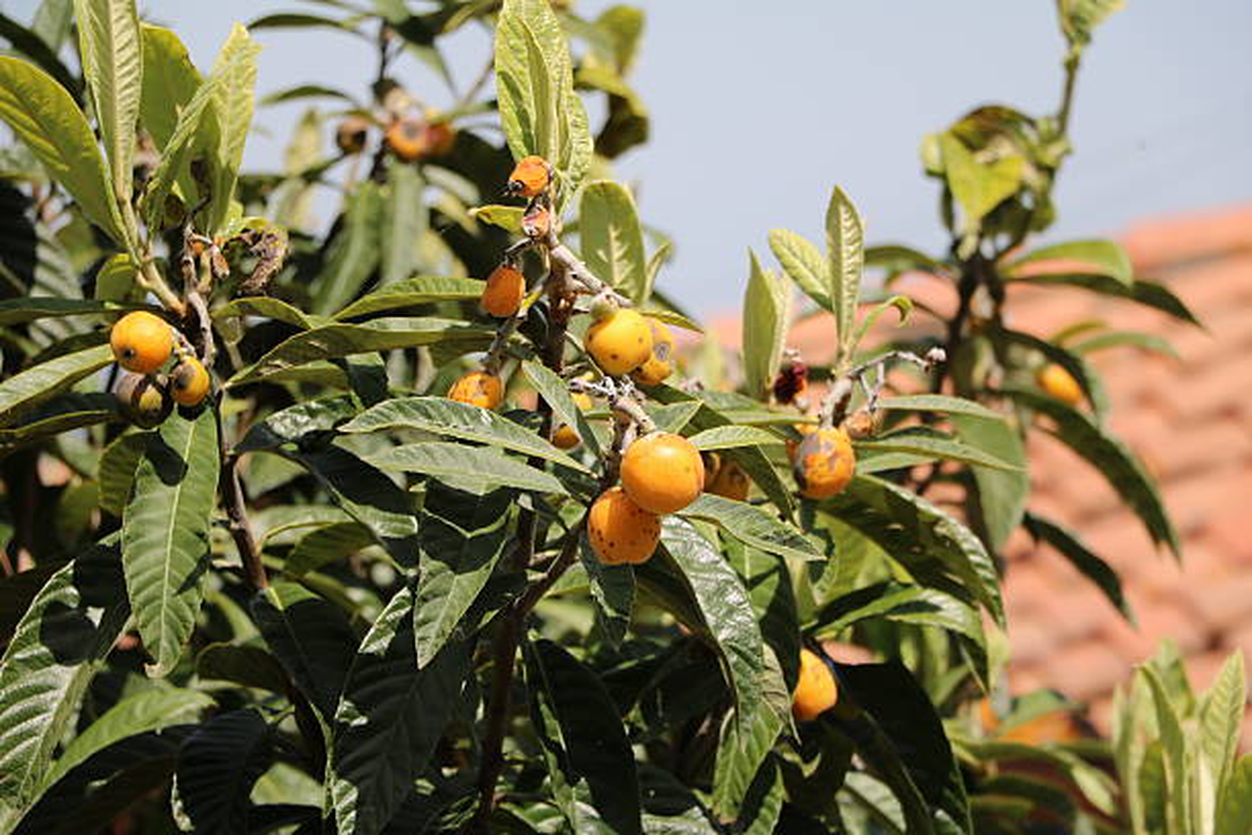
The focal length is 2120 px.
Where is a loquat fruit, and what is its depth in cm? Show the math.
Location: (661, 473)
Edge pixels: (624, 455), (700, 490)
Size in pixels = √((700 - 624)² + (490 - 455)²) = 84 px
True size ≈ 3.7 cm
Distance = focal length · true size / size in pixels = 2120 · 3.7 / 84 = 93.4 cm
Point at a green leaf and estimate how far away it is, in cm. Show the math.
Location: (170, 533)
Edge pixels: (154, 674), (185, 418)
Size in pixels = √((185 - 154)² + (674 - 418)²) = 258 px
True size ≈ 12.9 cm
Distance = focal length · true size / size in pixels = 2120 · 12.9 / 258 = 106.0 cm
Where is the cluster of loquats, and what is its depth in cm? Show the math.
Location: (146, 369)
Edge pixels: (129, 314), (170, 410)
Size in pixels = √((170 - 129)² + (410 - 314)²) = 104 px
True size ≈ 5.4 cm
Distance = focal length · true size / size in pixels = 2120 · 5.4 / 104 = 110.1 cm
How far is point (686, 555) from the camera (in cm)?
105.4
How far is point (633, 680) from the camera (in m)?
1.259
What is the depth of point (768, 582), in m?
1.170
